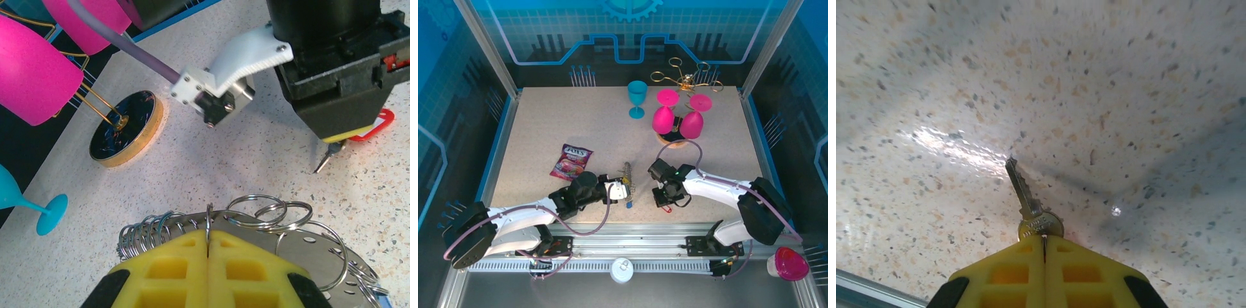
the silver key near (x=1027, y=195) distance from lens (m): 0.103
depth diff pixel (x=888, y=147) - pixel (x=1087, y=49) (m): 0.022
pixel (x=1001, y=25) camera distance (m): 0.084
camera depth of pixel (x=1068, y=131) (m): 0.093
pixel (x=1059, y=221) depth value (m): 0.105
